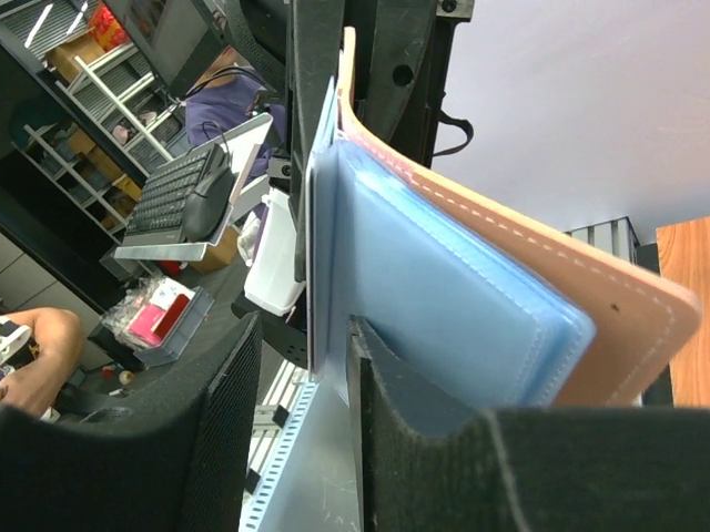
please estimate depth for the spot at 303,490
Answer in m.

0.644 m

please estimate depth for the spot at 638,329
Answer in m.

0.092 m

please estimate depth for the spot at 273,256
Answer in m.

0.442 m

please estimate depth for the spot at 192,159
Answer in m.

0.678 m

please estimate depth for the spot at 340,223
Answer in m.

0.134 m

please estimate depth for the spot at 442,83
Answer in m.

0.213 m

